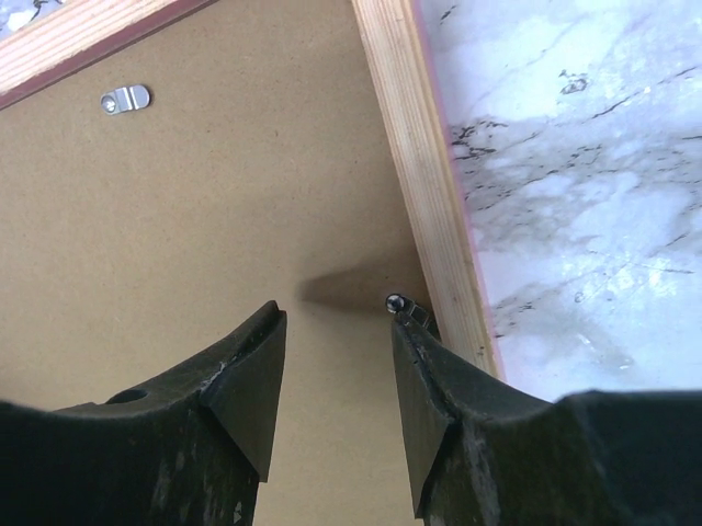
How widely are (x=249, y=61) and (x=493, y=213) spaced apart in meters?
0.10

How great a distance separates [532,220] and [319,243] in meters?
0.07

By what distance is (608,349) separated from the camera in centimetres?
14.5

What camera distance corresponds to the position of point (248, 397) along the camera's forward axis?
10.1 cm

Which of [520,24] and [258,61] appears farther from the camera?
[258,61]

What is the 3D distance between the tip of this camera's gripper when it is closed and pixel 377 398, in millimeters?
49

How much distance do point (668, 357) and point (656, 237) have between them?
0.138ft

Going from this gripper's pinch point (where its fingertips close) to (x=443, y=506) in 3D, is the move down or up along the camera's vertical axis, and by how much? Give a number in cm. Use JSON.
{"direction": "down", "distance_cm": 2.2}

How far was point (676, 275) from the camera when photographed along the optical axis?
0.431 feet

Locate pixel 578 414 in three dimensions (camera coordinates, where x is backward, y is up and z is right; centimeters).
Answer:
(-3.3, -1.1, 1.7)

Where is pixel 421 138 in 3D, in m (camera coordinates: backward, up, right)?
(-0.123, 0.037, 0.019)

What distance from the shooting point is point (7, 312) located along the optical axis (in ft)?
0.75

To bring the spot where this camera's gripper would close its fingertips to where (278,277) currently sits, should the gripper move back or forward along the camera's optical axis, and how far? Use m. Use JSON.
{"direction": "forward", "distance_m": 0.024}

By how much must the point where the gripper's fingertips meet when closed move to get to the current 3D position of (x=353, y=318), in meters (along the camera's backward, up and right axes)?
(-0.020, -0.001, 0.006)

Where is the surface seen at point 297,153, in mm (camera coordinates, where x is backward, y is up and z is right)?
(-153, 40, -20)

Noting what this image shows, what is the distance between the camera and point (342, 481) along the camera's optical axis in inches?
7.89

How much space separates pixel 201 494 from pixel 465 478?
0.05 meters

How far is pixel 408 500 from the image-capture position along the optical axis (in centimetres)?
19.3

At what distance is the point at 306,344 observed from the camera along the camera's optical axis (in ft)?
0.59

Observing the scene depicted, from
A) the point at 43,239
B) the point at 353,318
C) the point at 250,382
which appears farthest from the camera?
the point at 43,239

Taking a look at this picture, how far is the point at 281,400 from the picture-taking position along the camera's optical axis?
19.3 cm

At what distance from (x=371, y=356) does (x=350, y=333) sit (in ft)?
0.04

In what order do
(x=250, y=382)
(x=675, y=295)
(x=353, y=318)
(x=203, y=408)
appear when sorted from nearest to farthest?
(x=203, y=408), (x=250, y=382), (x=675, y=295), (x=353, y=318)

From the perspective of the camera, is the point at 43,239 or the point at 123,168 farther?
the point at 43,239

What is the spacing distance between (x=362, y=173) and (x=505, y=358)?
85mm

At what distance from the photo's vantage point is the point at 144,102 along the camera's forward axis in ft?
0.53

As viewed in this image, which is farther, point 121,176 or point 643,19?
point 121,176
